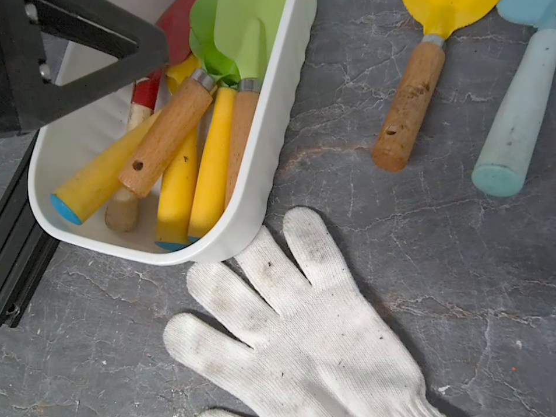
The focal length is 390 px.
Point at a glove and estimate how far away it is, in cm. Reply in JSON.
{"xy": [316, 365], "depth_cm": 24.5}
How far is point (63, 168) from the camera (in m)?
0.285
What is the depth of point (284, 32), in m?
0.234
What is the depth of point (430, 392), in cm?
22.9
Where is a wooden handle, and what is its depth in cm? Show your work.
Position in the image: (394, 146)
Edges: (384, 169), (434, 42)
Span in pixels = √((434 − 384)² + (169 − 42)²) = 136 px
Real span ≈ 8.4 cm
Distance = focal length × real span ÷ span in pixels = 390 × 8.4 ÷ 136 = 24.1 cm
